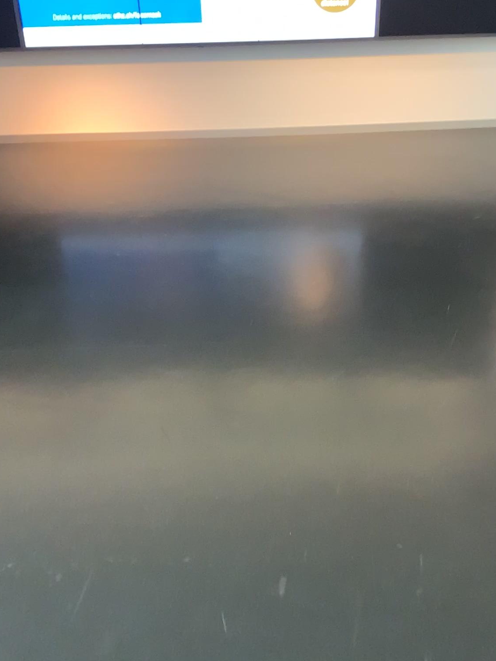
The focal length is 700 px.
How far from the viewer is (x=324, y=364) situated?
330cm

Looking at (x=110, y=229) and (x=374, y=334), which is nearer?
(x=374, y=334)

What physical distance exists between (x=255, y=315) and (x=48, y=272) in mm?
1363

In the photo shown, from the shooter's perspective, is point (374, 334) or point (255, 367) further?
point (374, 334)

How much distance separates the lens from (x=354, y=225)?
15.6ft

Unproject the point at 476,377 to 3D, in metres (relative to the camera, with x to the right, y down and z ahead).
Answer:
(1.04, 0.21, 3.17)

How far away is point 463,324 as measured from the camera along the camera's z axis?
3.58 metres

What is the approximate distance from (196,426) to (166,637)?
0.96 m

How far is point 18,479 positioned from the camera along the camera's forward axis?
2646mm

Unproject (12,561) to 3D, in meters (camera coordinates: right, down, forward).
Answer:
(-0.76, 0.74, 2.31)

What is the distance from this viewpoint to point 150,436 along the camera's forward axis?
2849 millimetres

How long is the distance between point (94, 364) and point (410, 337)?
61.0 inches

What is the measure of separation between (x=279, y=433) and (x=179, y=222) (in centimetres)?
244

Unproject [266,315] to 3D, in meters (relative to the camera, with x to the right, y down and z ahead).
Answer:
(0.09, -0.08, 3.72)

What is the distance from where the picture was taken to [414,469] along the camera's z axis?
264 cm

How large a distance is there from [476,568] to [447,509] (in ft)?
0.85

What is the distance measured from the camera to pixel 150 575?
225 centimetres

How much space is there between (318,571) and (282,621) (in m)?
0.21

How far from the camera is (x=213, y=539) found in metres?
2.38

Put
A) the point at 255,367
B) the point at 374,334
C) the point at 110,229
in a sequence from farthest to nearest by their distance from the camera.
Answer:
the point at 110,229
the point at 374,334
the point at 255,367

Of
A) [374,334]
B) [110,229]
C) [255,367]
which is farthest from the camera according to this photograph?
[110,229]

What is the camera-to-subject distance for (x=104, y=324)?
3.65 metres
